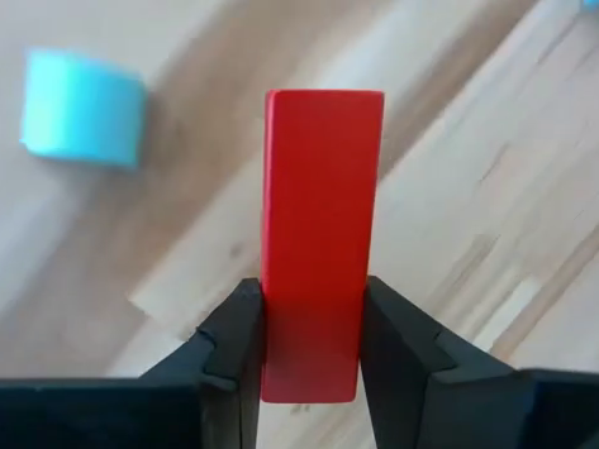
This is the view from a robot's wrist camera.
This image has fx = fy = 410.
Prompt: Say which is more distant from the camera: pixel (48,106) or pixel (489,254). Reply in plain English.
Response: Pixel (489,254) is the farther one.

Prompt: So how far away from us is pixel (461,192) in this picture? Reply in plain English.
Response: I'd say 173 millimetres.

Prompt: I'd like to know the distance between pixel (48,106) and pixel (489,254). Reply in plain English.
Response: 176 millimetres

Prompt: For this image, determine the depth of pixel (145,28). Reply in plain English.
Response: Its depth is about 140 millimetres.

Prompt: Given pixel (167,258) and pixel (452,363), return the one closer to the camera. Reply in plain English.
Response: Should be pixel (452,363).

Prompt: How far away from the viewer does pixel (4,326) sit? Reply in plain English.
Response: Its depth is about 141 millimetres.

